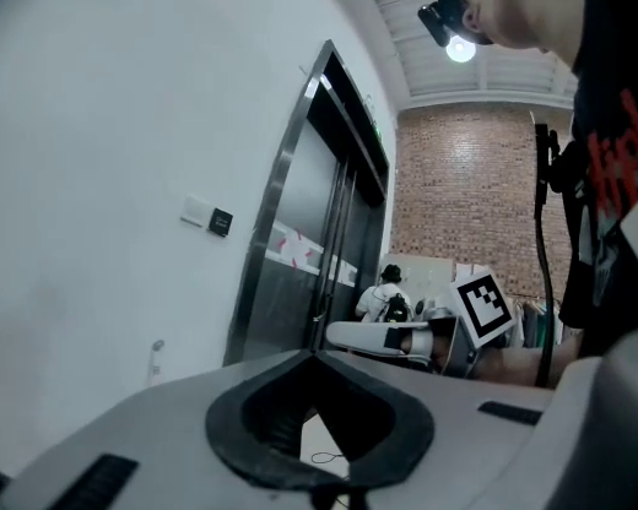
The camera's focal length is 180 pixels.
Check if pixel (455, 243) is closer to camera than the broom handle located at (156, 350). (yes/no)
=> No.
